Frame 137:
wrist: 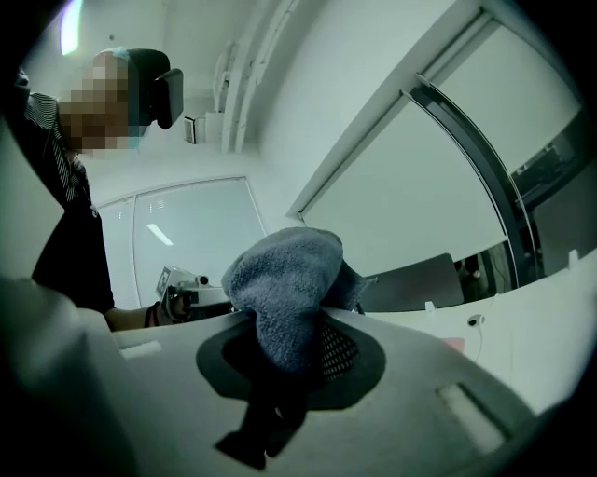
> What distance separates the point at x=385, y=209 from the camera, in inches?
28.1 inches
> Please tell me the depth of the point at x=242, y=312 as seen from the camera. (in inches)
3.1 inches
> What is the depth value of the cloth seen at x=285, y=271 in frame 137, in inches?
3.5 inches
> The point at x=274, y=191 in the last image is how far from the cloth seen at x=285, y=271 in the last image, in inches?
59.0 inches
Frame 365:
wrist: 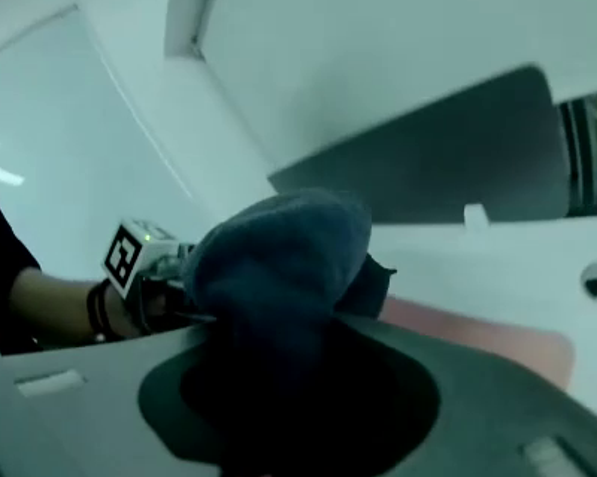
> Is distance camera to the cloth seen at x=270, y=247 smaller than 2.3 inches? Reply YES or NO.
NO
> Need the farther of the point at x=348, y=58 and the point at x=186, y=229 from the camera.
the point at x=186, y=229
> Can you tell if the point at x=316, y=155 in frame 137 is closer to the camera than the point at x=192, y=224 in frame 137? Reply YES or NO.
YES
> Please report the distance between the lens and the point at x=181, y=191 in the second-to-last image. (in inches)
42.3 inches
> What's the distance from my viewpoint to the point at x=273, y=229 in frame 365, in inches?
3.5 inches
